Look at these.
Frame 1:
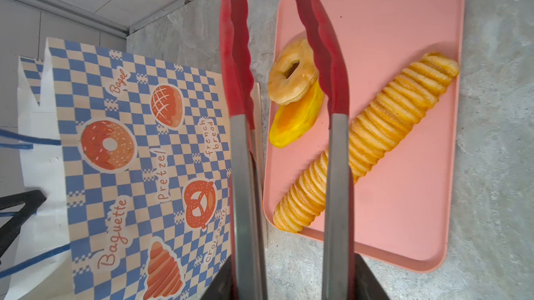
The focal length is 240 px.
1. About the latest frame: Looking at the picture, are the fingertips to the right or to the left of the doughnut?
Right
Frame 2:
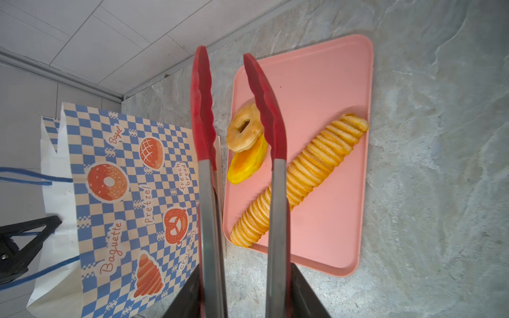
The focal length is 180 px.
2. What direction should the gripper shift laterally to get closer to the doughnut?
Left
